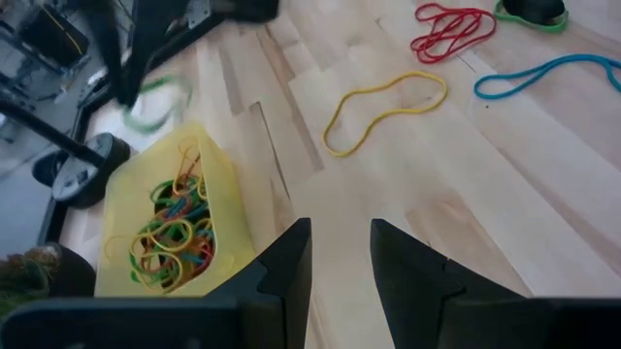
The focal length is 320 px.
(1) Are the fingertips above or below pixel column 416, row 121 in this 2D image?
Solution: In the 2D image, the fingertips are below pixel column 416, row 121.
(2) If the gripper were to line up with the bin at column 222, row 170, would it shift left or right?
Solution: The answer is left.
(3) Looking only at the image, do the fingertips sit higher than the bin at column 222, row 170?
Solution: No.
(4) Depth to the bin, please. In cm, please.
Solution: Estimated at 32.8 cm.
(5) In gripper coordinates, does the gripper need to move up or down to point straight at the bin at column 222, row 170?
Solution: You'd move down.
